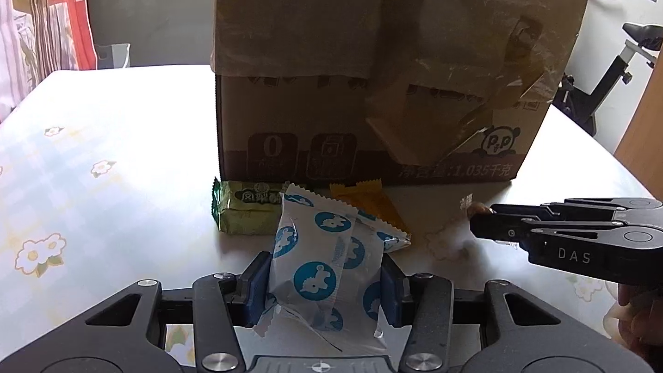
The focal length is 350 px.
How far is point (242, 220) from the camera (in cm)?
22.0
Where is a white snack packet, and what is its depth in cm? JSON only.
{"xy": [329, 246], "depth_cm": 12.6}
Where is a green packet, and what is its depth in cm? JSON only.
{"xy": [244, 209], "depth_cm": 22.0}
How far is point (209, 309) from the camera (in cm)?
8.2
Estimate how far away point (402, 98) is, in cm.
21.8
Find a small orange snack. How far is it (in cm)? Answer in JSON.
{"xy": [368, 196], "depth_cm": 25.8}
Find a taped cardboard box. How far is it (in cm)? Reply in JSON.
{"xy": [386, 29], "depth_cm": 19.6}
